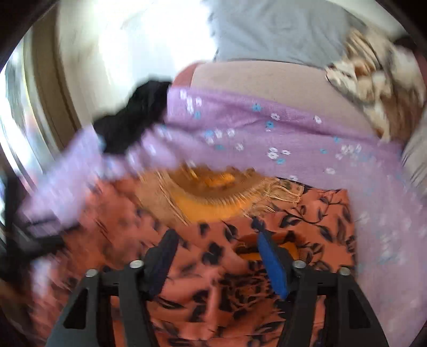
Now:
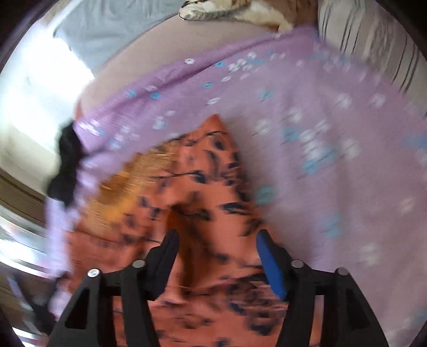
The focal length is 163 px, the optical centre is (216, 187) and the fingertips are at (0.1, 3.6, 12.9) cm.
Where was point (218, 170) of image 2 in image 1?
[344, 238]
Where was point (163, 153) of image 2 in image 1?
[289, 190]
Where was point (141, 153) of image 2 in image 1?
[256, 171]
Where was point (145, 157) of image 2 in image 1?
[264, 180]
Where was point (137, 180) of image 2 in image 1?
[249, 194]
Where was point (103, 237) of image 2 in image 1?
[163, 222]
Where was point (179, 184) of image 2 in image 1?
[305, 230]
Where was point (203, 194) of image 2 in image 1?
[328, 250]
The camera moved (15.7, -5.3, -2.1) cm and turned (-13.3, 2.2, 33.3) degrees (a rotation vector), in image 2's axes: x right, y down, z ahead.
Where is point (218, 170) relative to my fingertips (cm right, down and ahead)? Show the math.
Same point in image 1: (344, 238)
Lens distortion: too large to triangulate
Depth ≈ 19.1 cm
Right of the camera = (x − centre x) × depth ÷ focal length = (218 − 216) × 19.1 ÷ 163 = 0.2 cm
Down from the camera = (y − centre y) × depth ÷ focal length = (170 − 187) × 19.1 ÷ 163 = -2.0 cm
Offset = (right, down, depth) − fingertips = (0.2, -2.0, 19.1) − (0.1, 3.6, 12.9) = (0.1, -5.6, 6.2) cm
Between the fingers? no
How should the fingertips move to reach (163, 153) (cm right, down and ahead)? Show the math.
Same point in image 1: (289, 190)
Lens distortion: small
With the camera's turn undone = (289, 190) rotated by (13.3, -2.2, -33.3) degrees = (264, 113)
Parallax in x = 264 − 163 = 101 px
Pixels from centre = 264 − 216 = 48 px
Depth = (focal length × move right − pixels from centre × move ahead) ÷ parallax = (163 × 15.7 − 48 × (-2.1)) ÷ 101 = (2559.1 − (-100.8)) ÷ 101 = 2659.9 ÷ 101 = 26.3 cm
Right of the camera ≈ -9.0 cm
Down from the camera ≈ -5.7 cm
Offset = (right, down, depth) − fingertips = (-9.0, -5.7, 26.3) − (0.1, 3.6, 12.9) = (-9.1, -9.3, 13.4) cm
Between the fingers? no
